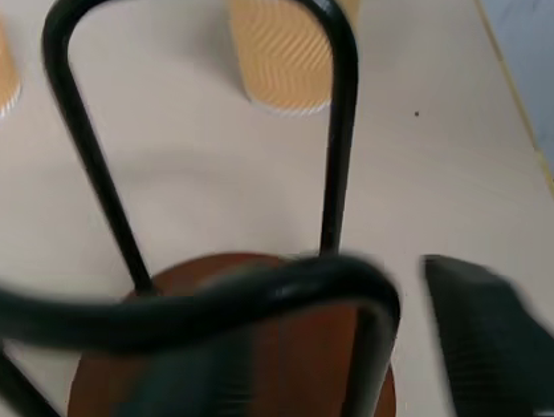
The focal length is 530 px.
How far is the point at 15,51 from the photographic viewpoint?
295 mm

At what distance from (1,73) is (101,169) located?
0.170 meters

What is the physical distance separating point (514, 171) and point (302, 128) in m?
0.102

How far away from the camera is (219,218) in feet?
0.732

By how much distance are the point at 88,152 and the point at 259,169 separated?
0.405ft

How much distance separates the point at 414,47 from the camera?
30.1cm

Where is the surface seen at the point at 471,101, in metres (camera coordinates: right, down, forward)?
(0.102, -0.056, 0.273)

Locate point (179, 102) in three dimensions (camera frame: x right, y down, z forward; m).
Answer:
(-0.050, -0.054, 0.269)

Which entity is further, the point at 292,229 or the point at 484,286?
the point at 292,229

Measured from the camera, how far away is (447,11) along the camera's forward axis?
1.065ft

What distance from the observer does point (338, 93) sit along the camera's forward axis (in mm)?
110

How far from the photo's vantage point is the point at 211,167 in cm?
24.2

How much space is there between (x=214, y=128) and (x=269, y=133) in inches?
1.09

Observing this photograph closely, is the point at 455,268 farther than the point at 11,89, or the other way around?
the point at 11,89

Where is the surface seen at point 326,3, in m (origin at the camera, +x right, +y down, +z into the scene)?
(0.009, -0.038, 0.096)

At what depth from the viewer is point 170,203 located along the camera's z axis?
0.228 meters

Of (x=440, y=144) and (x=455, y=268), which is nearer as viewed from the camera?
(x=455, y=268)

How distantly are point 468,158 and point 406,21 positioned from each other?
114 millimetres

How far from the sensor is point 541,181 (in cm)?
24.0

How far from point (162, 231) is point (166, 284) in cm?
2.9

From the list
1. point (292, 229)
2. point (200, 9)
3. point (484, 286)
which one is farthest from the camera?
point (200, 9)

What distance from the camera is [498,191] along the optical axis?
0.236m

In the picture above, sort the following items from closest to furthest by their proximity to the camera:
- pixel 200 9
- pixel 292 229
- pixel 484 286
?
pixel 484 286 < pixel 292 229 < pixel 200 9
